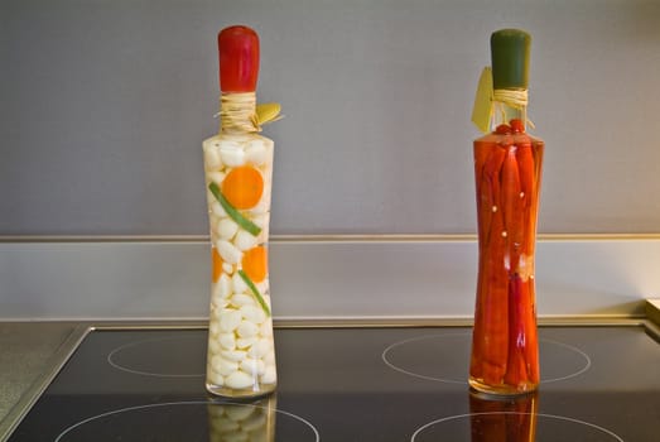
max dimension of the bottle filled with red chili pepper at (x=505, y=226):
301 mm.
longer object the tall decorative bottle at (x=239, y=229) vs the bottle base at (x=501, y=389):
The tall decorative bottle.
the orange carrot slice at (x=242, y=187) width:
35 mm.
the yellow paper tag at (x=483, y=101) maximum length:
53 mm.
camera range to the orange carrot slice at (x=242, y=187):
1065 mm.
width (the bottle filled with red chili pepper at (x=505, y=226)):
48 mm.
camera depth of the tall decorative bottle at (x=239, y=229):
1075 mm.
the cooktop burner circle at (x=457, y=358) longest dimension:
191 mm.
